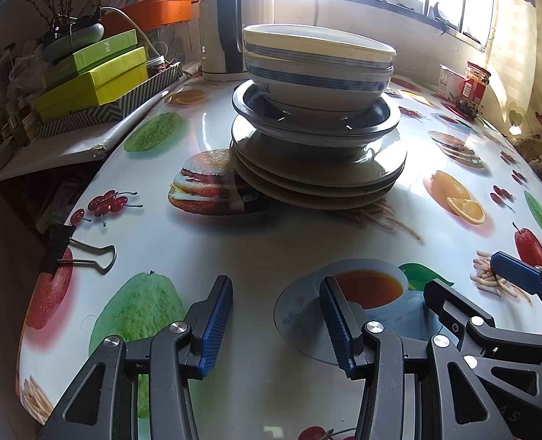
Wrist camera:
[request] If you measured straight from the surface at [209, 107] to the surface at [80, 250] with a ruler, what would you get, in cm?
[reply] 23.5
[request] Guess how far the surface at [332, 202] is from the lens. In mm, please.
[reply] 147
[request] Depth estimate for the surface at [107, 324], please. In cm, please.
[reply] 10.8
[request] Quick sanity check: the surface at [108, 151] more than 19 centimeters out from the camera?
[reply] yes
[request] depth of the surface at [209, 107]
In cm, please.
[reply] 28.0
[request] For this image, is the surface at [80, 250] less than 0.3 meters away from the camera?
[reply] yes
